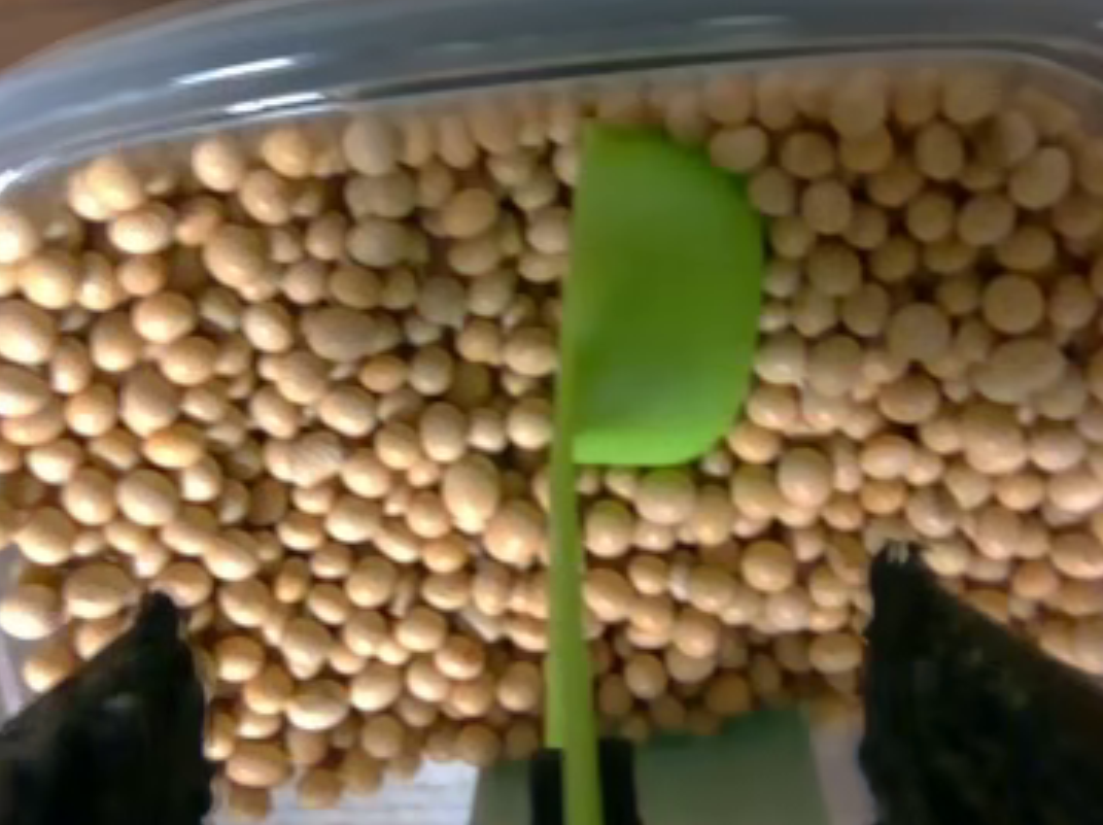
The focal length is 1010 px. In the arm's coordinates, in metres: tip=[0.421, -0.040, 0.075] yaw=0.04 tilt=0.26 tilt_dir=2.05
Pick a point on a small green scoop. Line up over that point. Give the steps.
Small green scoop: pixel (668, 251)
Where the gripper would land: (533, 548)
Error right in the picture ~ 0.016 m
Error up in the picture ~ 0.038 m
Picture right, in the arm's axes = (cos(yaw), sin(yaw)) = (cos(0.04), sin(0.04)) = (0.999, 0.040)
Picture up, in the arm's axes = (-sin(yaw), cos(yaw)) = (-0.040, 0.999)
Move = error right * picture right + error up * picture up = 0.016 * (0.999, 0.040) + 0.038 * (-0.040, 0.999) = (0.014, 0.039) m
Goal = tip + move = (0.421, -0.040) + (0.014, 0.039) = (0.435, -0.001) m
Length of the move = sqrt(0.014**2 + 0.039**2) = 0.041 m
Lined up before moving (within 0.02 m)? 0.041 >= 0.02, so no
